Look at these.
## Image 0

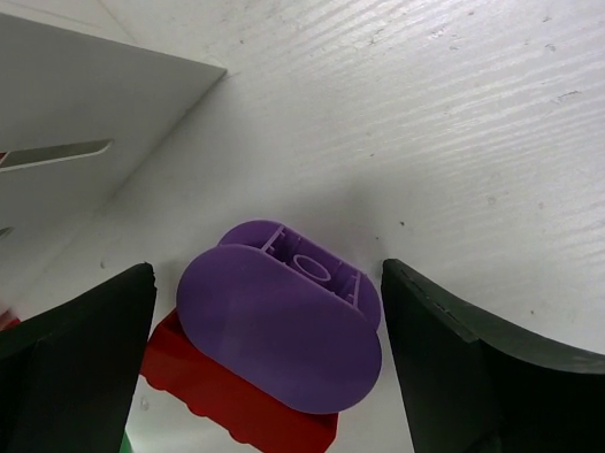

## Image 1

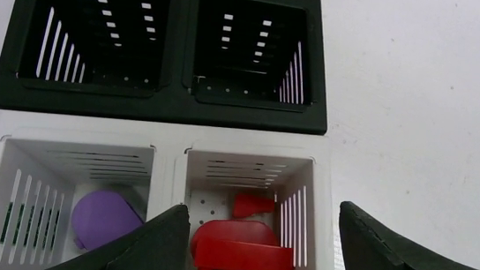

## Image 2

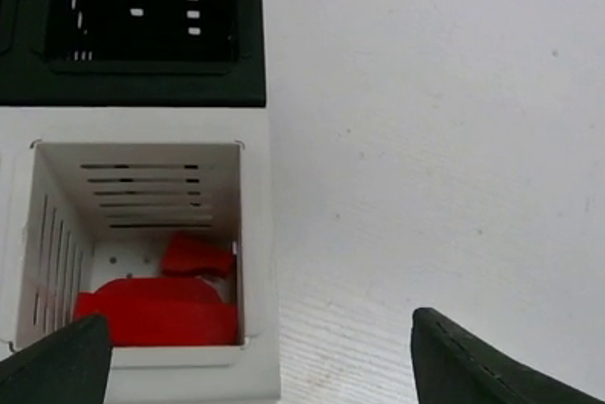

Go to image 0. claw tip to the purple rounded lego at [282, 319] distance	1.2 in.
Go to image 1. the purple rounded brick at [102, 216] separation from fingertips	5.9 in.
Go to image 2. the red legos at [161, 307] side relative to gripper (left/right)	Left.
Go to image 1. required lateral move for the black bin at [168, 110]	Left.
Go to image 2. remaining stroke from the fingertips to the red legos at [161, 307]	2.2 in.
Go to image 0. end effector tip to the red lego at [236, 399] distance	1.6 in.
